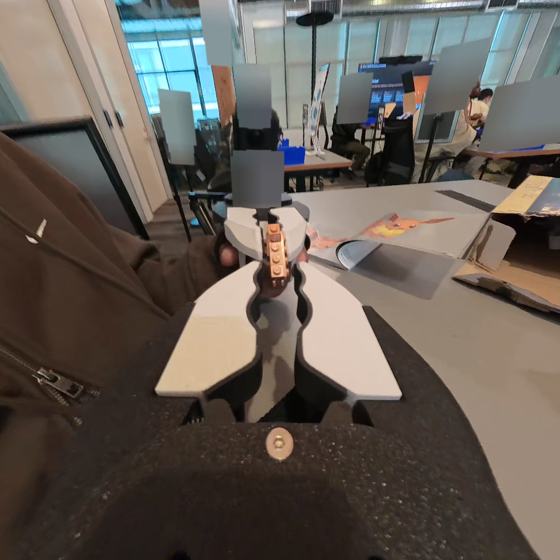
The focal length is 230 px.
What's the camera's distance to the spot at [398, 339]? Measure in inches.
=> Approx. 3.2 in
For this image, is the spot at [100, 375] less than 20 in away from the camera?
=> Yep
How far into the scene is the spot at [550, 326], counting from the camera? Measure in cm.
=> Approx. 25.1 cm
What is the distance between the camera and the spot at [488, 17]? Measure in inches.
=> Approx. 186.6 in
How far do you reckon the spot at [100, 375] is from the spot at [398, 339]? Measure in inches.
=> Approx. 9.6 in
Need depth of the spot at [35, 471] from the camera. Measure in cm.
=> Approx. 15.7 cm
